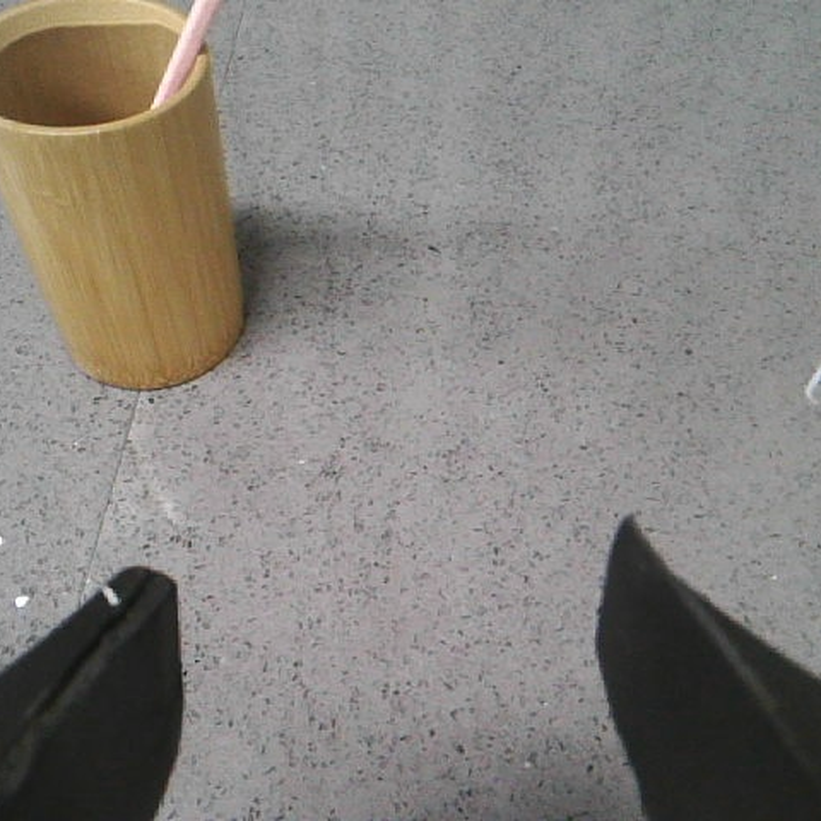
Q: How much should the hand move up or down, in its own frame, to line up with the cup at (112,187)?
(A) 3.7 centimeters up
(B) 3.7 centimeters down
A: (A) 3.7 centimeters up
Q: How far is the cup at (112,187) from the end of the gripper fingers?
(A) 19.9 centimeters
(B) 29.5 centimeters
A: (A) 19.9 centimeters
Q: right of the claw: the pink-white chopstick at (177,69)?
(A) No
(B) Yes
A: (A) No
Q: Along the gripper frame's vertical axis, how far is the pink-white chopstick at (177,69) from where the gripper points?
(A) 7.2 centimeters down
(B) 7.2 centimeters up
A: (B) 7.2 centimeters up
